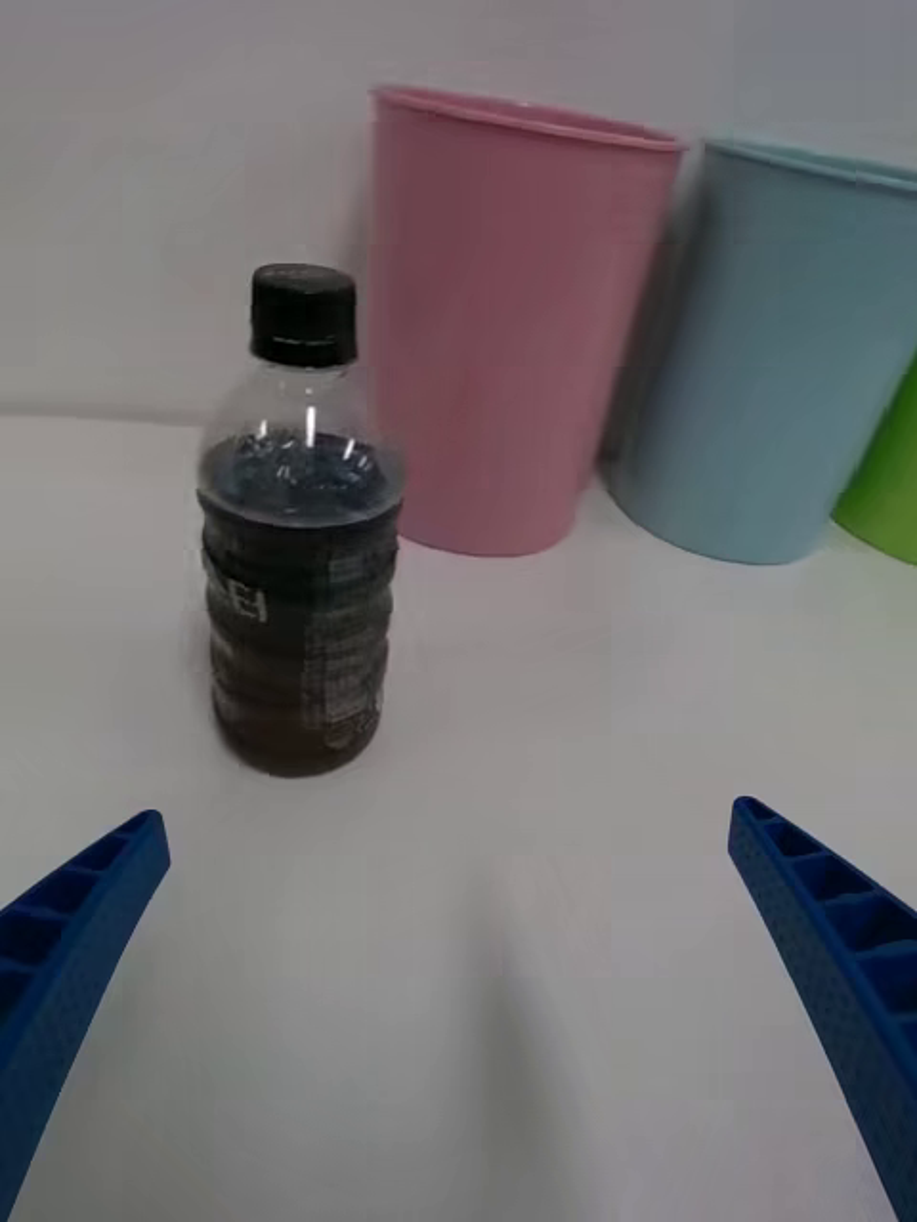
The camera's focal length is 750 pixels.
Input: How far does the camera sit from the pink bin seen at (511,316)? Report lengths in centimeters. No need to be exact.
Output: 37 centimeters
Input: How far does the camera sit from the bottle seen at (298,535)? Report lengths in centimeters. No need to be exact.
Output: 23 centimeters
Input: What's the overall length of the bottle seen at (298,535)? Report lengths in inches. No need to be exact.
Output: 7 inches
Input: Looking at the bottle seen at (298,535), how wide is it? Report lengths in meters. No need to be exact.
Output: 0.06 meters
